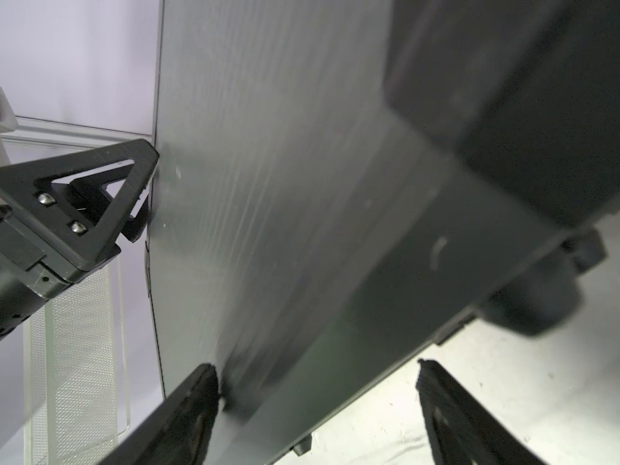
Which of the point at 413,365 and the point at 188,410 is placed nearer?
the point at 188,410

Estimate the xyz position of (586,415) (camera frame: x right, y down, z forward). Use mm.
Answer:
(101, 62, 93)

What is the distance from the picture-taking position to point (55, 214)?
0.165 meters

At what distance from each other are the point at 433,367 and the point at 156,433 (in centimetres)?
8.2

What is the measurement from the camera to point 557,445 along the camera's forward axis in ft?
0.328

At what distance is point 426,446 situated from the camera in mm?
144

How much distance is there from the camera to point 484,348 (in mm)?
119

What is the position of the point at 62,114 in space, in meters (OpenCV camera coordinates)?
(-0.419, -0.187, 0.448)

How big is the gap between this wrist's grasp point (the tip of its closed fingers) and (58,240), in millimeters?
177

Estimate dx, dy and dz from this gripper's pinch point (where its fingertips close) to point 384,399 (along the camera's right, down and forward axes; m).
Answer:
(0.045, 0.049, 0.069)

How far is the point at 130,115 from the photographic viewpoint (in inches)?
18.73

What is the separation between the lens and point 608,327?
87 millimetres

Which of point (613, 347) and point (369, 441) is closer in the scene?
point (613, 347)

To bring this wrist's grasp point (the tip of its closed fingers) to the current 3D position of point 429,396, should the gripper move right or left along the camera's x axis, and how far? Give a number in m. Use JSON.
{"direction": "right", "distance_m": 0.037}

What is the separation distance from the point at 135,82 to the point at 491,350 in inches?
20.95

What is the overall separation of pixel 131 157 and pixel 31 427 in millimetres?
416

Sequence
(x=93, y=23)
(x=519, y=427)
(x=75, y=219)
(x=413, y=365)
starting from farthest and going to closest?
(x=93, y=23) → (x=75, y=219) → (x=413, y=365) → (x=519, y=427)

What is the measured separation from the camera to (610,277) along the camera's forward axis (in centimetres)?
8.7

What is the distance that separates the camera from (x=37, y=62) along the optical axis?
0.355 m

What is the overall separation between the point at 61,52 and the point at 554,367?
55.8cm

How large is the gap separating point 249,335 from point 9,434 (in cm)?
54.4

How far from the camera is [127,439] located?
6.5 centimetres

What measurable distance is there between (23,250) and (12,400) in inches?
15.18

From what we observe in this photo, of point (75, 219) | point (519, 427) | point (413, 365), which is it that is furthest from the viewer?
point (75, 219)

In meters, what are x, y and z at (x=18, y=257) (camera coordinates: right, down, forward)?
(-0.178, 0.014, 0.164)

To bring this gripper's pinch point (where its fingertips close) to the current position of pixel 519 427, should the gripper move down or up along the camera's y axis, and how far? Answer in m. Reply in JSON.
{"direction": "down", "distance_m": 0.028}

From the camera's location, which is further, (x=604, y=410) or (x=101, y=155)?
(x=101, y=155)
